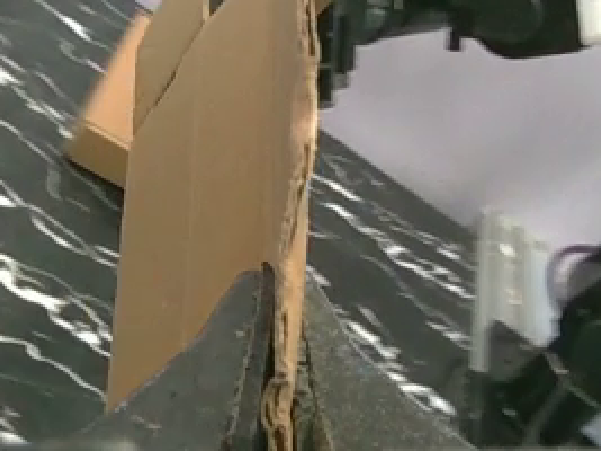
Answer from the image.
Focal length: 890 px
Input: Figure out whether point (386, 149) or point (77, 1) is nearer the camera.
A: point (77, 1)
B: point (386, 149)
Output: A
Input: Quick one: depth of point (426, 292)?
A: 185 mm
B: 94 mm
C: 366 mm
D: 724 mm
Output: D
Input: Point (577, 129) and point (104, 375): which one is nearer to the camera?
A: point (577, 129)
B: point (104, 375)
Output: B
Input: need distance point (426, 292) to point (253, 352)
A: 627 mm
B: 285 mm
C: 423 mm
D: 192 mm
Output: A
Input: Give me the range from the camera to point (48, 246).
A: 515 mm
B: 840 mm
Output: A
